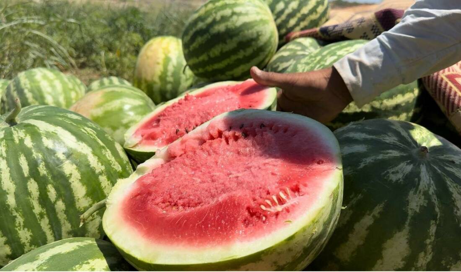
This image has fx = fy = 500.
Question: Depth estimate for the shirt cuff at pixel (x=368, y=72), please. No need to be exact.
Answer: The shirt cuff at pixel (x=368, y=72) is at a depth of 0.87 m.

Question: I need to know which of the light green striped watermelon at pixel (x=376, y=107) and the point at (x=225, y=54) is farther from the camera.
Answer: Of the light green striped watermelon at pixel (x=376, y=107) and the point at (x=225, y=54), the camera is farther from the point at (x=225, y=54).

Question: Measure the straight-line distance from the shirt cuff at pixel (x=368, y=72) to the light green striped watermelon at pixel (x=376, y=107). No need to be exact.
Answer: The distance separating the shirt cuff at pixel (x=368, y=72) and the light green striped watermelon at pixel (x=376, y=107) is roughly 0.13 m.

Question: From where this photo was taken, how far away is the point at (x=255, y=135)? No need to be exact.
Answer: The point at (x=255, y=135) is at a depth of 0.74 m.

